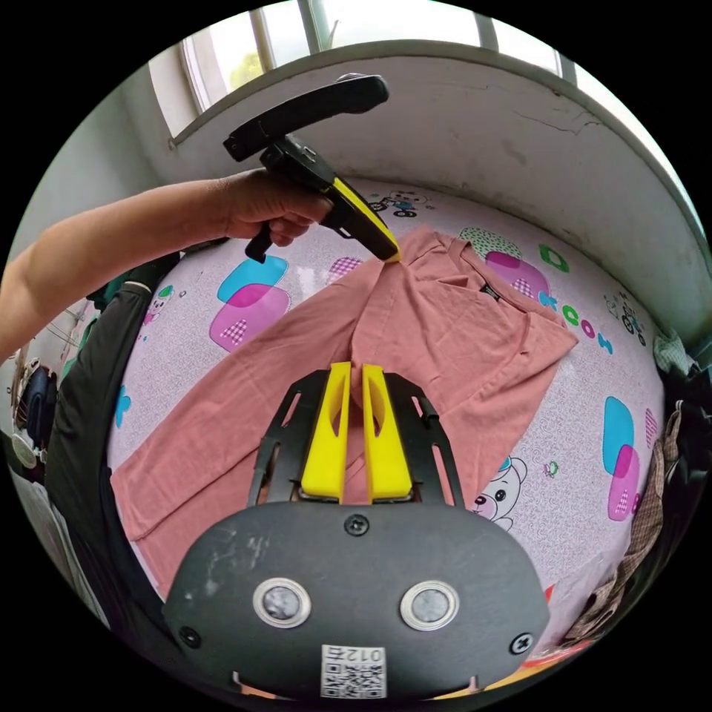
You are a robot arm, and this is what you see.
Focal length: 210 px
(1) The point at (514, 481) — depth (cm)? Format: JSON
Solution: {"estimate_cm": 17.4}
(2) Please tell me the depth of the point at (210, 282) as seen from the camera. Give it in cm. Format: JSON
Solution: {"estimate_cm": 38.0}
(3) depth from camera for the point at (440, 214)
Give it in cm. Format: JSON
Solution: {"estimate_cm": 40.6}
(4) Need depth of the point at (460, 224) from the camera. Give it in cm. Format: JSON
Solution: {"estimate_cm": 38.2}
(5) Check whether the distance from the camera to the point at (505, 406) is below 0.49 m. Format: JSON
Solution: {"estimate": true}
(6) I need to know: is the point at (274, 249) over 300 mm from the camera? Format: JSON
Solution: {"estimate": true}
